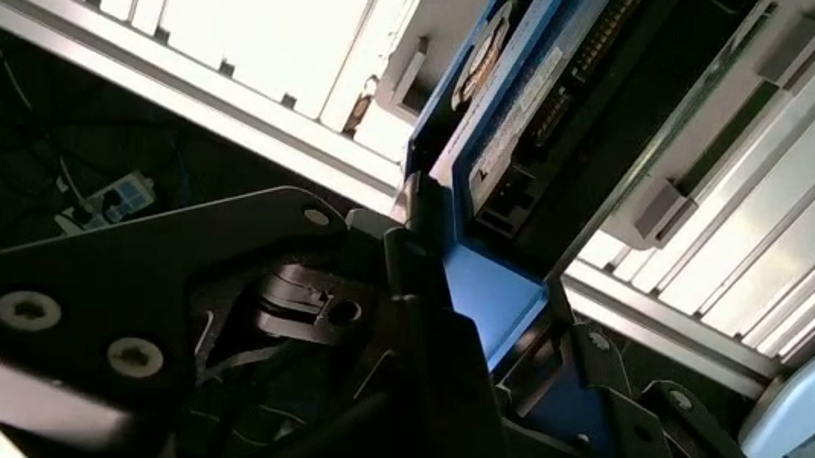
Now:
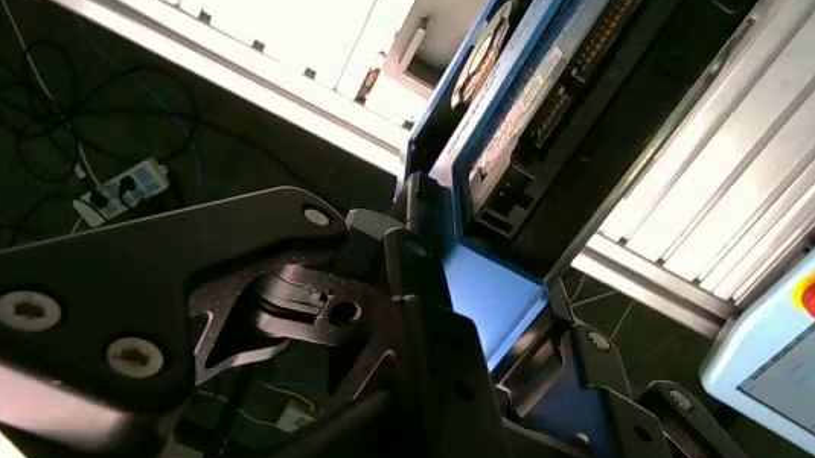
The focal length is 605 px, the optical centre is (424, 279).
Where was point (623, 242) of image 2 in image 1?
[655, 294]
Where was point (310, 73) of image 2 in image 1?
[289, 101]
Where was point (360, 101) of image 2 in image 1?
[348, 133]
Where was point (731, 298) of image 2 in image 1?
[778, 355]
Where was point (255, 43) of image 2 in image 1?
[222, 65]
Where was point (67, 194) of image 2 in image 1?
[49, 208]
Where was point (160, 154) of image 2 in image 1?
[146, 166]
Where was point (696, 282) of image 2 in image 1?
[738, 337]
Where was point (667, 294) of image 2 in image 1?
[704, 350]
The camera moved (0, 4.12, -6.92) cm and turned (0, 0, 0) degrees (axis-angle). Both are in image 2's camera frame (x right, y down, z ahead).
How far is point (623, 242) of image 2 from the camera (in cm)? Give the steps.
Match in image 1: (655, 294)
Lens distortion: small
Without the rotation = (655, 294) rotated by (0, 0, 0) degrees = (655, 294)
Shift in y = 294 - 242 = 52 px
Pixels from centre = 294 - 279 = 15 px
Depth = (focal length * move down - pixels from centre * move ahead) / shift = (605 * 4.12 - 15 * (-6.92)) / 52 = (2492.6 - (-103.8)) / 52 = 2596.4 / 52 = 49.9 cm
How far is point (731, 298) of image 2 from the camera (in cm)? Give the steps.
Match in image 1: (778, 355)
Lens distortion: small
Without the rotation = (778, 355) rotated by (0, 0, 0) degrees = (778, 355)
Shift in y = 355 - 298 = 57 px
Pixels from centre = 355 - 279 = 76 px
Depth = (focal length * move down - pixels from centre * move ahead) / shift = (605 * 4.12 - 76 * (-6.92)) / 57 = (2492.6 - (-525.92)) / 57 = 3018.52 / 57 = 53.0 cm
